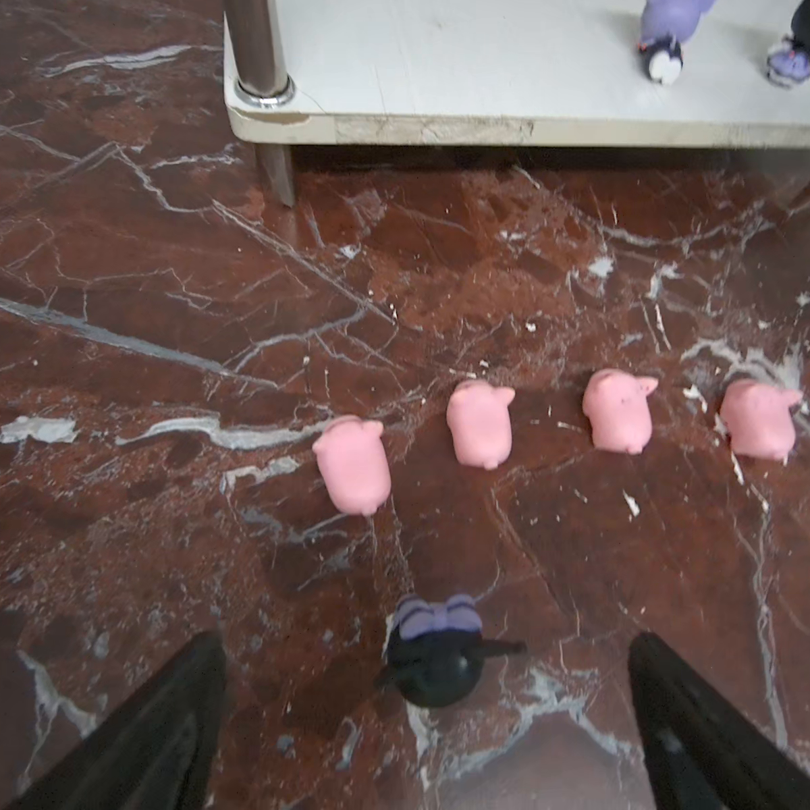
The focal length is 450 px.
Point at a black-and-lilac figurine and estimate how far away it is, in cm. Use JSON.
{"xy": [435, 653], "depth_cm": 15.8}
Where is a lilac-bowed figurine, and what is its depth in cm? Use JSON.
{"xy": [669, 29], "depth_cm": 29.4}
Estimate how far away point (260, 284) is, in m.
0.267
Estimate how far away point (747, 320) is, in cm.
31.7
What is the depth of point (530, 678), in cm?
20.2
